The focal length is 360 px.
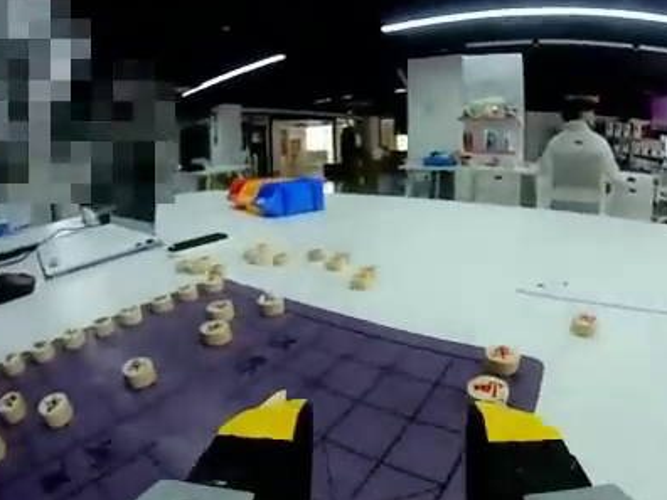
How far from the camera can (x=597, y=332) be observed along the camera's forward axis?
0.247 metres

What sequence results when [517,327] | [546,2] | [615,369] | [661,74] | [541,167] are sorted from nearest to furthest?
[615,369]
[517,327]
[541,167]
[546,2]
[661,74]

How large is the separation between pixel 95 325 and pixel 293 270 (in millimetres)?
271

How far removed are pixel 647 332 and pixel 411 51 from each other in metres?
5.754

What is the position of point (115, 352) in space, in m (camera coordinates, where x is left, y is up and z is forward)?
(0.204, -0.093, 0.273)

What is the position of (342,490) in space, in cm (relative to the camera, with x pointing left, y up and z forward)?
(0.0, -11.9, 14.6)

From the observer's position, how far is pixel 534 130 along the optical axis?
450.4 cm

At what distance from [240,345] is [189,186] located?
546.6 cm

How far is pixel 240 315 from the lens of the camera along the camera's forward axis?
34.7cm

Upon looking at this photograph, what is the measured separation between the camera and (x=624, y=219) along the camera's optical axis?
2.187 feet

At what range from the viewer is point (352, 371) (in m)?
0.249

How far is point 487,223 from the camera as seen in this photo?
69.7 centimetres

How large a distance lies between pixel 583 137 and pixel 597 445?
8.637 feet

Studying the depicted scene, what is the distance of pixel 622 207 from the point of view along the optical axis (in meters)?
2.000

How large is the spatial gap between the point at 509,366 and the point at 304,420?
7.12 inches

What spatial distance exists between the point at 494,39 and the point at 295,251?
5209 millimetres

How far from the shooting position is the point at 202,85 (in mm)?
5026

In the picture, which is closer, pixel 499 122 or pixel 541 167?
pixel 541 167

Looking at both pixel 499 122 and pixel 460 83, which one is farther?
pixel 460 83

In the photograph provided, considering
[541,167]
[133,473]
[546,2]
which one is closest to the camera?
[133,473]

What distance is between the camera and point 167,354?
0.275 metres

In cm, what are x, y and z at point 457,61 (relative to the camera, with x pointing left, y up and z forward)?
(-179.9, 289.2, 461.5)

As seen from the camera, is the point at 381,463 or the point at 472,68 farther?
the point at 472,68
